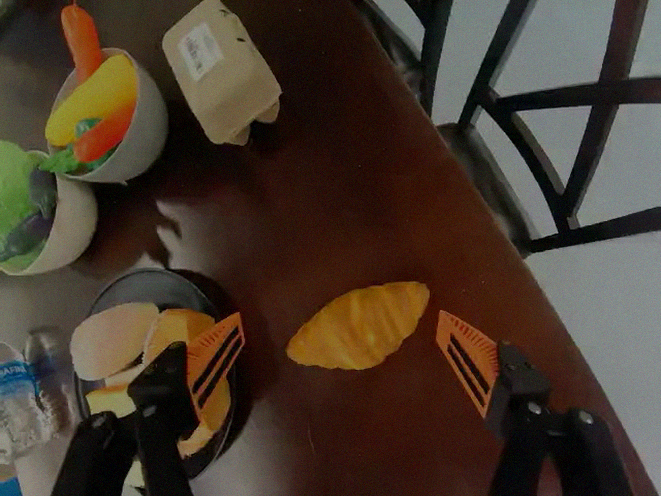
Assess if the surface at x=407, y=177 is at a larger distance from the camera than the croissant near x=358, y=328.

yes

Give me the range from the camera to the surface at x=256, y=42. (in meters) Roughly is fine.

0.32

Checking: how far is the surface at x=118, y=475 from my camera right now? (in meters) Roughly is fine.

0.10

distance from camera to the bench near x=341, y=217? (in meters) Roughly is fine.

0.27

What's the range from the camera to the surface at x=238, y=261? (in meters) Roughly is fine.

0.30

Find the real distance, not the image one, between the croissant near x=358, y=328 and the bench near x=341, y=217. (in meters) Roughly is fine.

0.12

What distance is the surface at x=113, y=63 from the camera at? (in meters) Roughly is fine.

0.28

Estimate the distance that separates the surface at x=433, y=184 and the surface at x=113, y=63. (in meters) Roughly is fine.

0.39

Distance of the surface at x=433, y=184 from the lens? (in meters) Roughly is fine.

0.25

